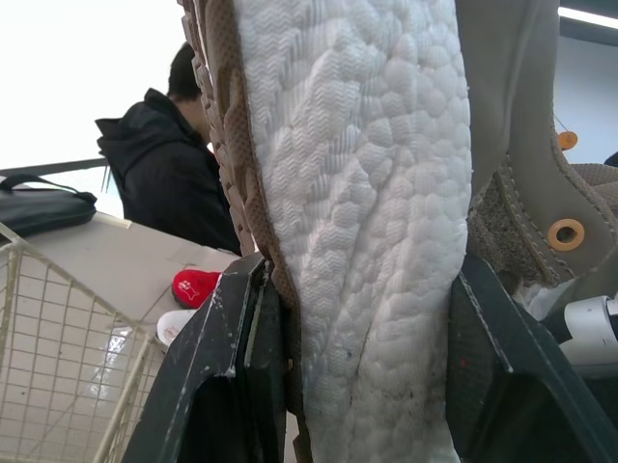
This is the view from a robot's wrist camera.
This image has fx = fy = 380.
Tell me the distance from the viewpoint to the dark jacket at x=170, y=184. ~0.828m
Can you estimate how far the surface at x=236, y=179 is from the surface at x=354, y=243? ~0.024m
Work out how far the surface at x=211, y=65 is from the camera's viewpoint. ~0.062m
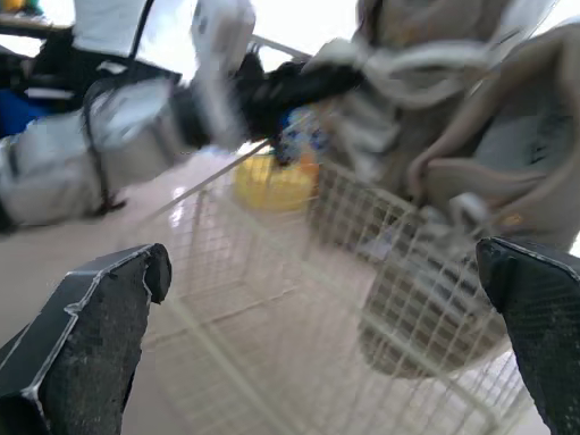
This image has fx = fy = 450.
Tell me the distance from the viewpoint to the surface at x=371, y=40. ~0.300m
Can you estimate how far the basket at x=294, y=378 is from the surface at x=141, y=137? ~0.238m
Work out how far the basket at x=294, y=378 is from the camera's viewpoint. ~0.389m
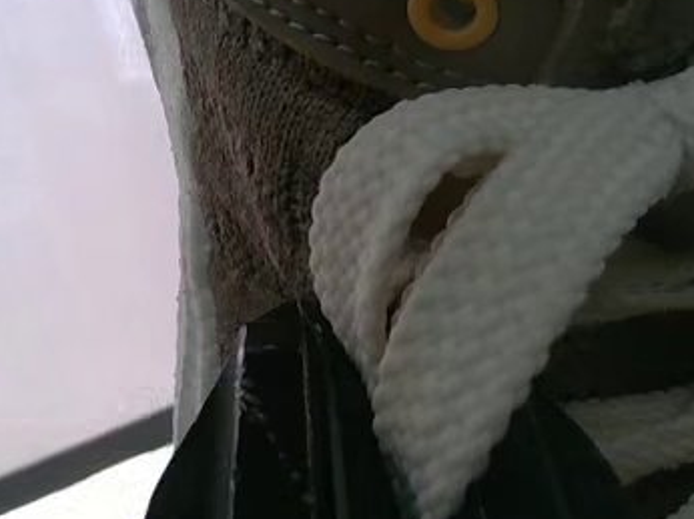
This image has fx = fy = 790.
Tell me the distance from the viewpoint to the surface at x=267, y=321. ~0.078m
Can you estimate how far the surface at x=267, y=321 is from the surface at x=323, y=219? ~0.011m
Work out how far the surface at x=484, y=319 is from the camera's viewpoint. ~0.064m
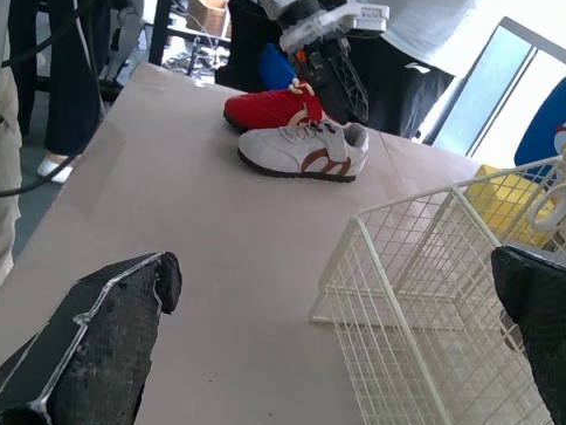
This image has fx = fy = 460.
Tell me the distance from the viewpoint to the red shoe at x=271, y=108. ~0.581m
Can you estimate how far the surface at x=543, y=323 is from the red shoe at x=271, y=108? ~0.523m
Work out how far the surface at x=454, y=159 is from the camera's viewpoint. ~0.744m
